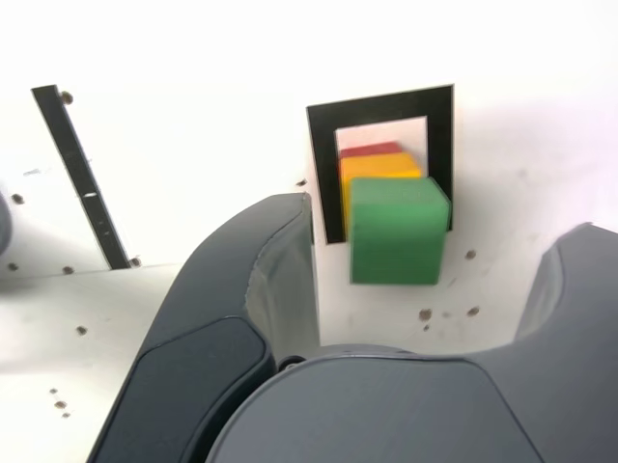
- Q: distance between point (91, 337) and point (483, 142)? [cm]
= 38
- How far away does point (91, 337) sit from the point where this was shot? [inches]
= 14
